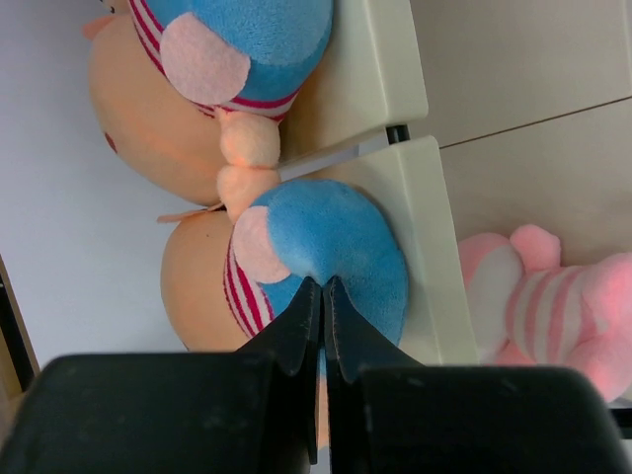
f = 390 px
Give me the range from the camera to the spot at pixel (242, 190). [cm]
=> 16.7 centimetres.
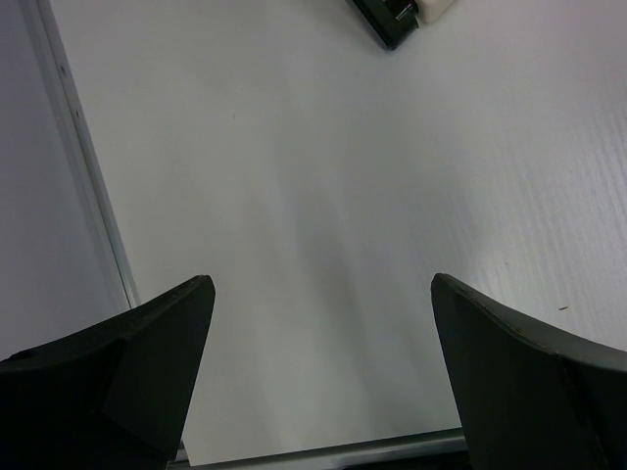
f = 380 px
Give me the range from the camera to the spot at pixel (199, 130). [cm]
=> 30.1 centimetres.
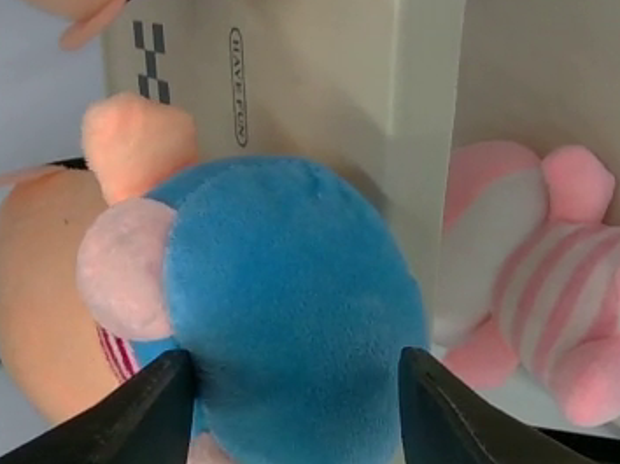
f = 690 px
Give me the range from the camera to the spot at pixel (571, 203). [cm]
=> 33.8 centimetres.
